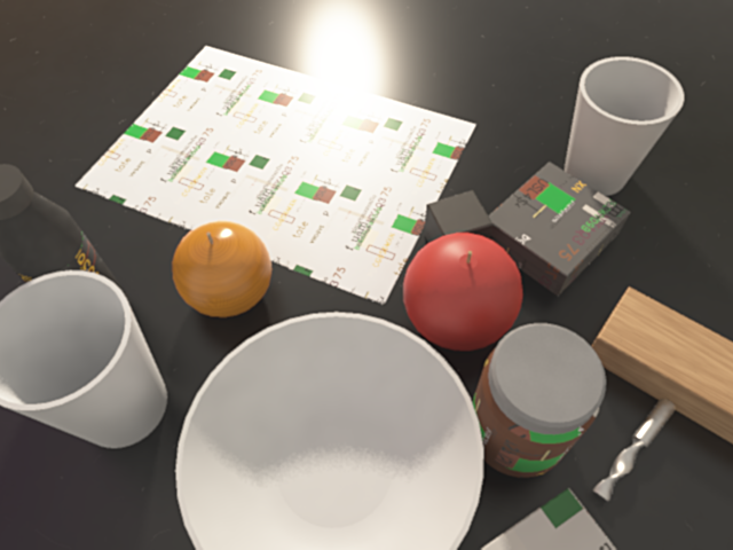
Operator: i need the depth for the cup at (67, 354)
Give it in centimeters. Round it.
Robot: Around 39 cm.
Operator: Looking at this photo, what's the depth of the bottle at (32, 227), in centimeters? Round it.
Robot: Around 35 cm.
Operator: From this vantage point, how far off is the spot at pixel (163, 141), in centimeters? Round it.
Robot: Around 55 cm.
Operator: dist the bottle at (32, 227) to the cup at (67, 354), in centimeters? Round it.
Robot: Around 9 cm.
